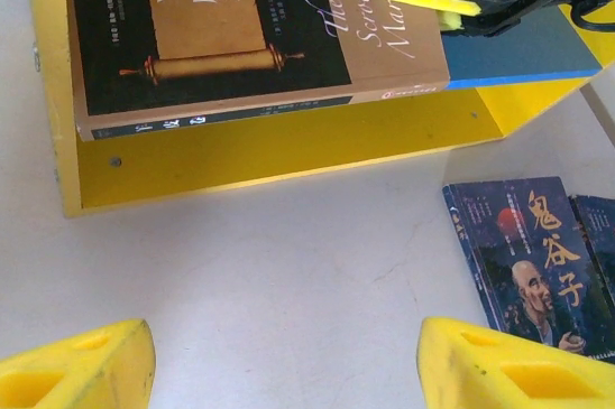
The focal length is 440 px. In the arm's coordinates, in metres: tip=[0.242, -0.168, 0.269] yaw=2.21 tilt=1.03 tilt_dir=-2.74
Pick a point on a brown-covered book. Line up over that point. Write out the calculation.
Brown-covered book: at (214, 15)
Spot straight below the gripper: (150, 407)
Gap right in the image: about -0.011 m, after correcting for the viewing angle (in raw pixels, the point is right of the landing spot)
Gap up in the image: about 0.178 m
Image right, in the arm's axes = (cos(yaw), sin(yaw)) = (cos(2.21), sin(2.21)) = (-0.597, 0.803)
Image up, in the arm's axes = (-sin(yaw), cos(yaw)) = (-0.803, -0.597)
Move = gap right * image right + gap up * image up = -0.011 * (-0.597, 0.803) + 0.178 * (-0.803, -0.597) = (-0.136, -0.115) m
Goal = tip + move = (0.242, -0.168) + (-0.136, -0.115) = (0.106, -0.283) m
Distance to move = sqrt((-0.136)^2 + (-0.115)^2) = 0.178 m
Lined up to begin with (within 0.02 m)? 0.178 >= 0.02, so no
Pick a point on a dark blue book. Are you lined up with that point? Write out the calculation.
Dark blue book: at (539, 282)
Spot straight below the gripper: (150, 407)
Gap right in the image: about 0.367 m
Gap up in the image: about 0.115 m
Image right, in the arm's axes = (cos(yaw), sin(yaw)) = (cos(2.21), sin(2.21)) = (-0.597, 0.803)
Image up, in the arm's axes = (-sin(yaw), cos(yaw)) = (-0.803, -0.597)
Move = gap right * image right + gap up * image up = 0.367 * (-0.597, 0.803) + 0.115 * (-0.803, -0.597) = (-0.311, 0.226) m
Goal = tip + move = (0.242, -0.168) + (-0.311, 0.226) = (-0.069, 0.058) m
Distance to move = sqrt((-0.311)^2 + 0.226^2) = 0.384 m
Lined up (within 0.02 m)? 0.384 >= 0.02, so no
